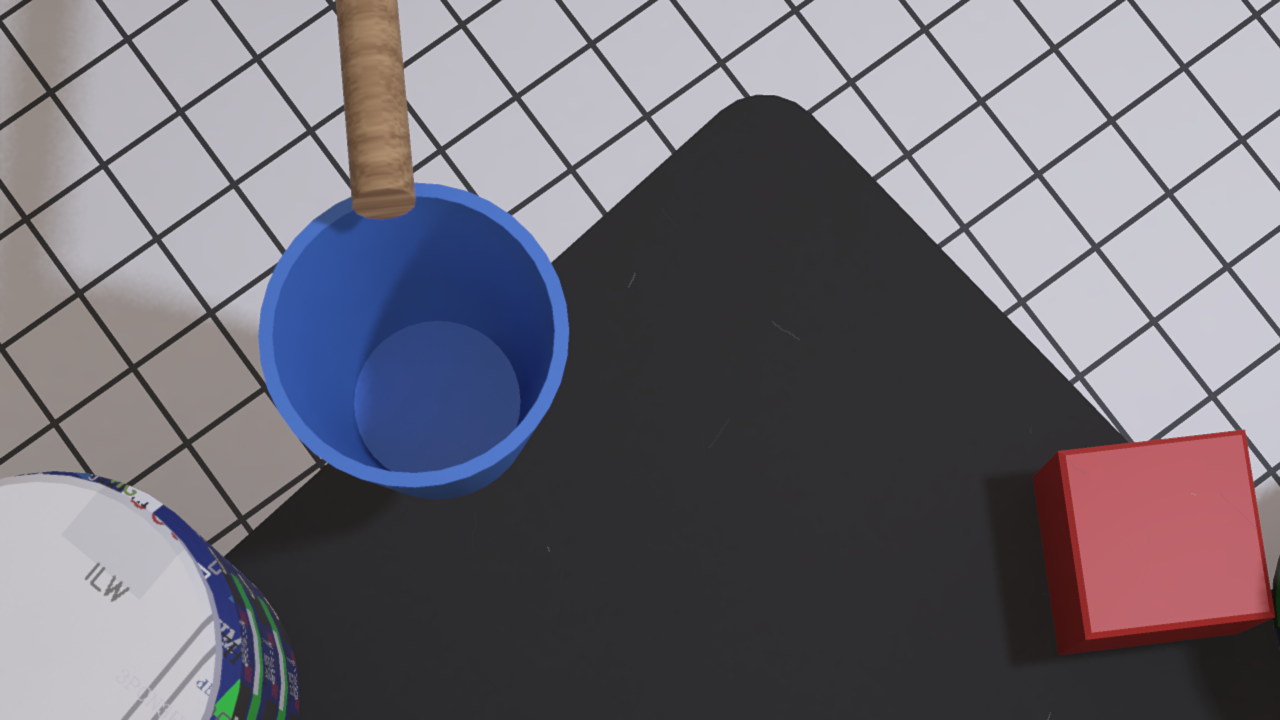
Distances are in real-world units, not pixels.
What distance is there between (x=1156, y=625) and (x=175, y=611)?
0.810ft

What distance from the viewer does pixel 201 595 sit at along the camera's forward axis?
61.7cm

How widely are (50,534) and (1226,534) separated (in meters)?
0.29

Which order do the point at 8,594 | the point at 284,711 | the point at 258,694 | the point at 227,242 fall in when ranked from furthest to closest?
the point at 227,242 → the point at 284,711 → the point at 258,694 → the point at 8,594

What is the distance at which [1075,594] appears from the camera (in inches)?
28.51

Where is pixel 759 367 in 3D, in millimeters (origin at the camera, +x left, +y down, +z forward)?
(-32, 2, 775)

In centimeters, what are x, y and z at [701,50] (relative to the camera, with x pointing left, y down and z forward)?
(-1.7, -8.4, 79.2)

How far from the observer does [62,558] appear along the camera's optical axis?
0.62 metres

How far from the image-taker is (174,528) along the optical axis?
0.64 meters

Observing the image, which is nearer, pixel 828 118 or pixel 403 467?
pixel 403 467

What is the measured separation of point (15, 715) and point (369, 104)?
0.485 feet

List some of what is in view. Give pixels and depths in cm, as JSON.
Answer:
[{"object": "cube", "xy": [1152, 542], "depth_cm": 72.0}]

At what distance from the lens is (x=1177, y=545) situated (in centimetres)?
72.0

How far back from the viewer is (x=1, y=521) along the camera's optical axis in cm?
61.9

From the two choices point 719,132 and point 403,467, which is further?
point 719,132

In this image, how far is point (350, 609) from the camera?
76.2cm

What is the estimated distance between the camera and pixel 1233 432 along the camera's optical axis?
2.383 feet

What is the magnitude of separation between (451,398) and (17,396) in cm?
13.9
